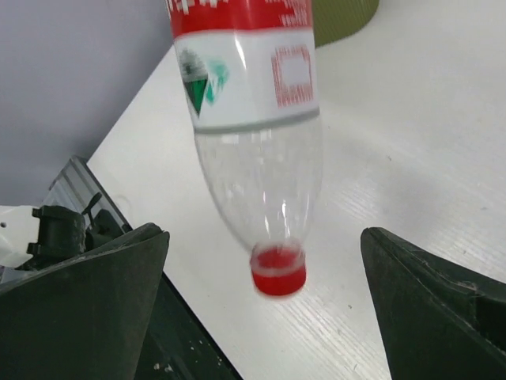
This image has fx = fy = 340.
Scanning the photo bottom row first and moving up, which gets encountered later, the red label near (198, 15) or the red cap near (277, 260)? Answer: the red label
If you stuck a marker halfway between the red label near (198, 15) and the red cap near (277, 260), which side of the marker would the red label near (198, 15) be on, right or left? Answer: left
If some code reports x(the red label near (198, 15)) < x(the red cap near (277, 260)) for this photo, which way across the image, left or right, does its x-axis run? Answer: right
